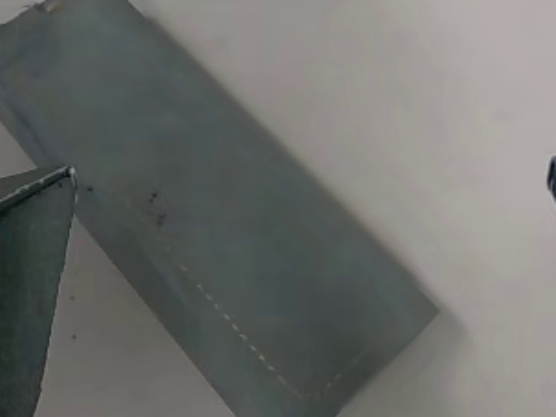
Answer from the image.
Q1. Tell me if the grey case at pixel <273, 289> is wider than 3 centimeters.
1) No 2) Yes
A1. 2

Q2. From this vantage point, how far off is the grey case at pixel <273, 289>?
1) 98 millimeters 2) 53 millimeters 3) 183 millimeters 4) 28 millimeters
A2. 3

